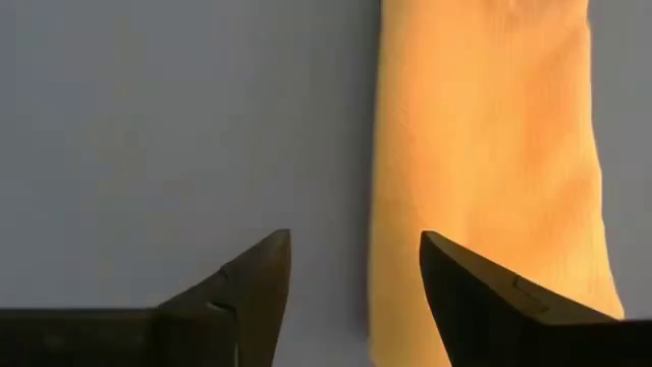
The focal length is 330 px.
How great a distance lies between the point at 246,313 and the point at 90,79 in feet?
0.527

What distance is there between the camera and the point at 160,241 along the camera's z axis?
158 mm

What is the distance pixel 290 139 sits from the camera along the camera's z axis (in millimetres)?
179

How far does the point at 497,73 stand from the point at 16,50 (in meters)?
0.235

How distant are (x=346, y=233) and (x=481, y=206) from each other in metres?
0.069

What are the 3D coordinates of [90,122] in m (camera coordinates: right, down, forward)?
(-0.115, -0.030, 0.158)

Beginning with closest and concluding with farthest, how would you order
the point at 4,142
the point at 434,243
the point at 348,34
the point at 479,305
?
the point at 479,305 < the point at 434,243 < the point at 4,142 < the point at 348,34

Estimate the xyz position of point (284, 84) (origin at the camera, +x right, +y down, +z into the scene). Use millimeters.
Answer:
(-23, -56, 182)

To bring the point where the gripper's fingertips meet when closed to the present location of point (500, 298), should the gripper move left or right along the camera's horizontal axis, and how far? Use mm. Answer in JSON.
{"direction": "right", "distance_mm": 24}

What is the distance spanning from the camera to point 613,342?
4.2 cm

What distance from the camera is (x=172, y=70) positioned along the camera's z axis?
17.0 cm

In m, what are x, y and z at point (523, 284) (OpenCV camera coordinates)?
(0.042, 0.021, 0.070)

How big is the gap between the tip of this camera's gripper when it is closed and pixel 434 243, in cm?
2.5

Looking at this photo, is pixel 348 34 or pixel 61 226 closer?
pixel 61 226

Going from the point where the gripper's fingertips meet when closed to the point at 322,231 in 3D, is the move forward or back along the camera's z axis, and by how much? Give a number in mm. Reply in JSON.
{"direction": "forward", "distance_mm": 67}

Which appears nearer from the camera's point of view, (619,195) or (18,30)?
(18,30)

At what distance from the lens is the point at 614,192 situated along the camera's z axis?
0.223m

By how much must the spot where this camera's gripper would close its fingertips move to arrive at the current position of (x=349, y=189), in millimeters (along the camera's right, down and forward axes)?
(2, -16, 73)

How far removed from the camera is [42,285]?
14.5cm

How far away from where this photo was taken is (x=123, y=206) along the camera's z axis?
156mm

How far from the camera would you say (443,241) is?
0.096 meters

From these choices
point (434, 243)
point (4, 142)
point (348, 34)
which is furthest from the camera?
point (348, 34)

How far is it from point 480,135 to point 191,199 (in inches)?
5.83

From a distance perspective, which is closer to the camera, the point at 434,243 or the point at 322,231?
the point at 434,243

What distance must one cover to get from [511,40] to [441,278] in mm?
145

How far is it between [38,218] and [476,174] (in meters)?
0.206

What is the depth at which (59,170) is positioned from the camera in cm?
15.2
